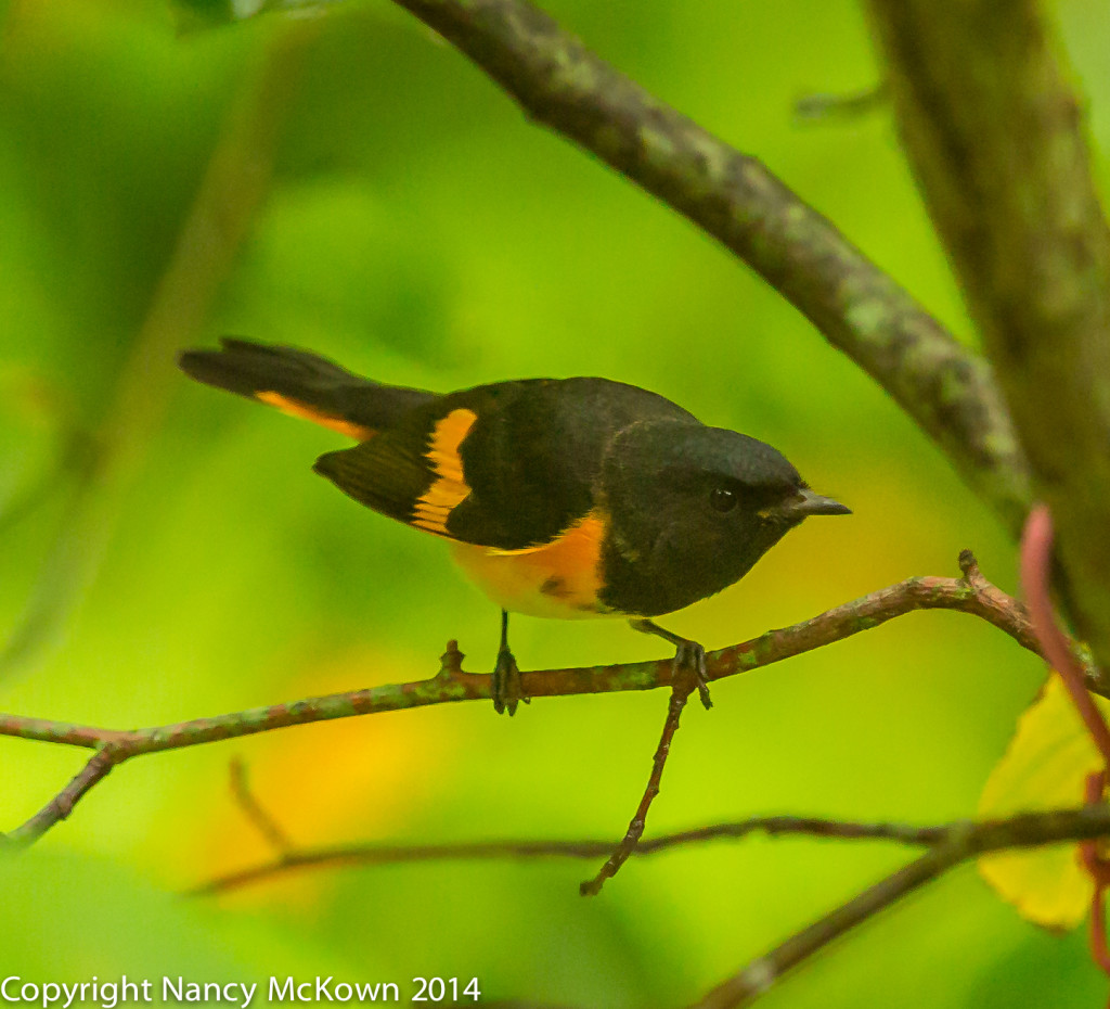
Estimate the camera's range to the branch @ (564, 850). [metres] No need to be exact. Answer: about 0.27 metres
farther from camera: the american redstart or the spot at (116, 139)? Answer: the spot at (116, 139)
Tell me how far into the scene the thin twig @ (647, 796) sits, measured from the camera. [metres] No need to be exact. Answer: about 0.26 metres
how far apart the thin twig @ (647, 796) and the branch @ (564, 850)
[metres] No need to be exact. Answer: about 0.02 metres
